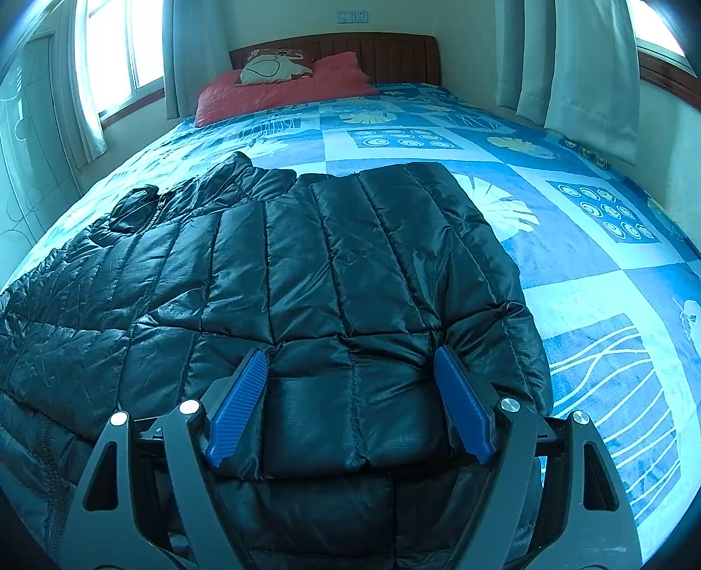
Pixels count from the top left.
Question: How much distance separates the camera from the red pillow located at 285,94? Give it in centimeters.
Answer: approx. 87.7 centimeters

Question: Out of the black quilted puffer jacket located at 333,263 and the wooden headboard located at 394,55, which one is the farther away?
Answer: the wooden headboard

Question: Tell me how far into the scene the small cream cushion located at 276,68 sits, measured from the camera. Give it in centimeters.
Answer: approx. 86.8 centimeters

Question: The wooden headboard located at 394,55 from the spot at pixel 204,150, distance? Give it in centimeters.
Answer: approx. 123.6 centimeters

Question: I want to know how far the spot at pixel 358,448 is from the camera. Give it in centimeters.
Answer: approx. 8.8 centimeters

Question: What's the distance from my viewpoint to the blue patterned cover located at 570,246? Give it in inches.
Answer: approx. 6.9 inches

